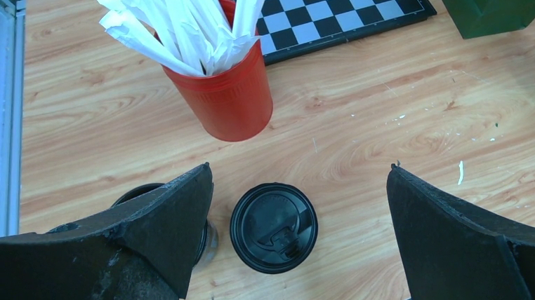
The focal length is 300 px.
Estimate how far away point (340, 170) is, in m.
0.40
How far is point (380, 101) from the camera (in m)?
0.44
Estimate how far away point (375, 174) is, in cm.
39.8
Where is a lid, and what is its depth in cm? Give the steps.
Pixel: (273, 217)
Edge pixels: (274, 183), (274, 273)
Apparent span = 273 - 183 = 90 px
Real span ≈ 9.2 cm
Distance from the camera = focal length * real span / apparent span = 300 * 9.2 / 90 = 30.7 cm
